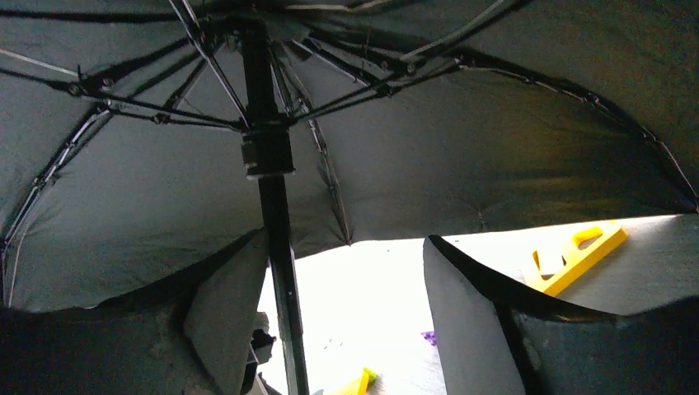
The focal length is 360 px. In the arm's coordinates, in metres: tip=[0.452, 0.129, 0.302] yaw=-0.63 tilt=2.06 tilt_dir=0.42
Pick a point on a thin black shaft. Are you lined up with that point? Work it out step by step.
Thin black shaft: at (263, 110)
Where the gripper would land if lowered straight down: (344, 238)
Gap right in the image ~ 0.013 m (measured in the arm's xy plane; from this camera angle, the point appears left of the landing spot)
Gap up in the image ~ -0.003 m
Image right, in the arm's axes = (cos(yaw), sin(yaw)) = (cos(-0.63), sin(-0.63)) = (0.808, -0.589)
Image up, in the arm's axes = (-sin(yaw), cos(yaw)) = (0.589, 0.808)
Move = gap right * image right + gap up * image up = 0.013 * (0.808, -0.589) + (-0.003) * (0.589, 0.808) = (0.009, -0.010) m
Goal = tip + move = (0.452, 0.129) + (0.009, -0.010) = (0.461, 0.119) m
Distance to move = sqrt(0.009**2 + (-0.010)**2) = 0.013 m
Lined up (within 0.02 m)? 0.013 < 0.02, so yes
